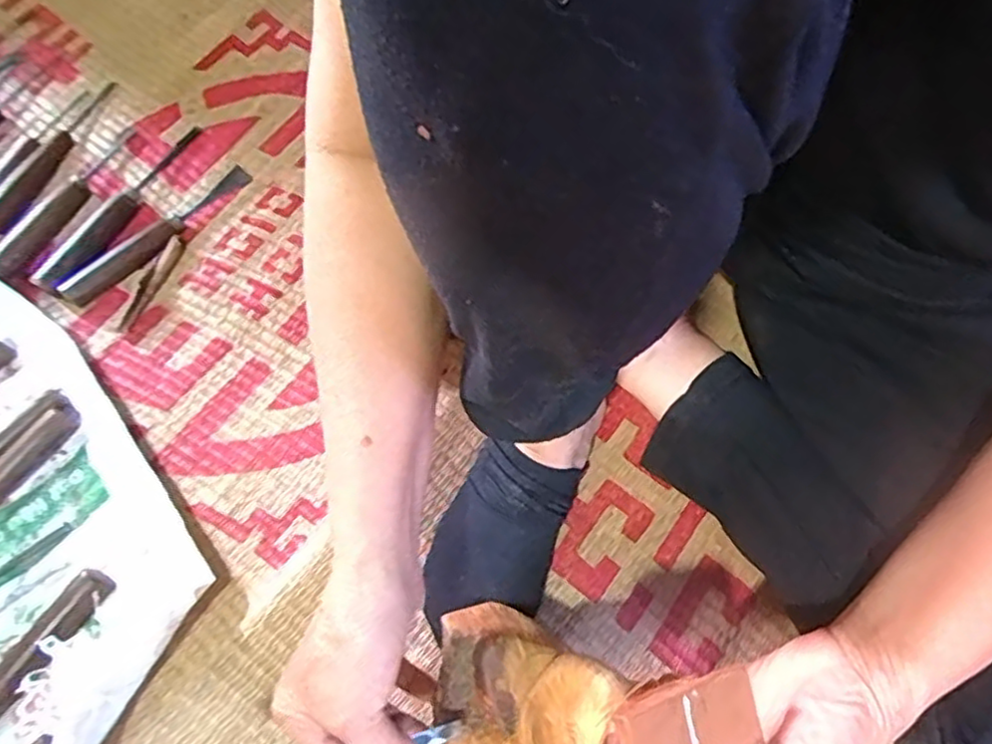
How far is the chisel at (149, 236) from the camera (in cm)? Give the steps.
Edges: (64, 299), (249, 174)
Physical size ≈ 18.1 cm
Apparent size = √((249 - 64)² + (299 - 174)²) = 223 px
Focal length ≈ 680 px
Depth = focal length × physical size / apparent size = 680 × 18.1 / 223 = 55.2 cm
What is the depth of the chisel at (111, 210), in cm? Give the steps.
Edges: (199, 128), (43, 288)
Physical size ≈ 18.6 cm
Apparent size = √((199 - 43)² + (288 - 128)²) = 223 px
Depth = focal length × physical size / apparent size = 680 × 18.6 / 223 = 56.7 cm
